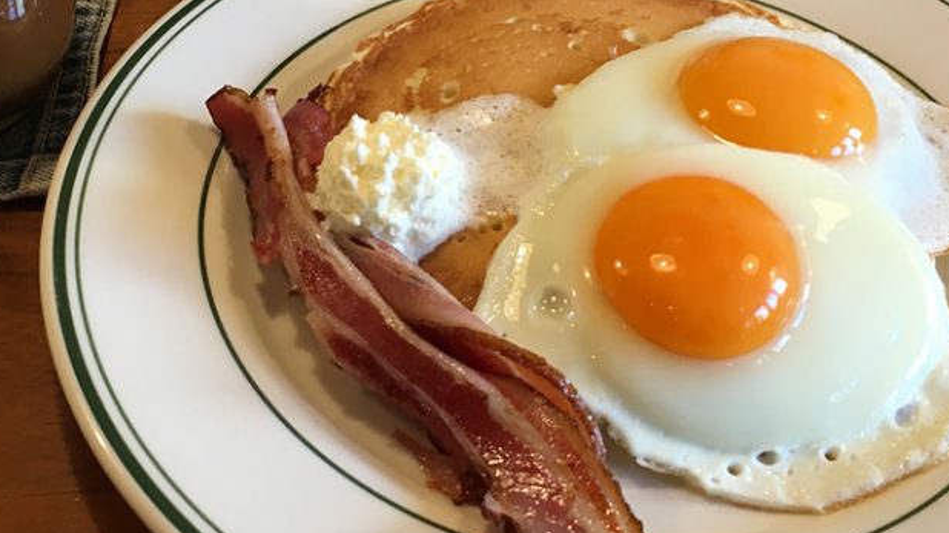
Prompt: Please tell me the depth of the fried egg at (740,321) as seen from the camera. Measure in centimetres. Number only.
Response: 33.5

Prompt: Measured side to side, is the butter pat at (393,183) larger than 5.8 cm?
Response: No.

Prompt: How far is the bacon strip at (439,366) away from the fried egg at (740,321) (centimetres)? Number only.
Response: 6.0

